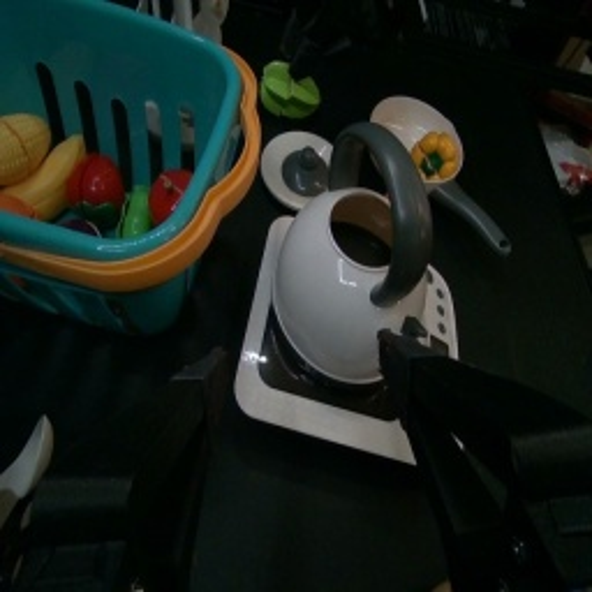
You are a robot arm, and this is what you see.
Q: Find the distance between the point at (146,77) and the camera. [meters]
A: 0.302
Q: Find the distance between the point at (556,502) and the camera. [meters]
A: 0.072
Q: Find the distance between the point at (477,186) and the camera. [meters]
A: 0.462
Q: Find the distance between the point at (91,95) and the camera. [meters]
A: 0.315
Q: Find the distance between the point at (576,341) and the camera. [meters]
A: 0.377
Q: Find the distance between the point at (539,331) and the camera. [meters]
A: 0.375
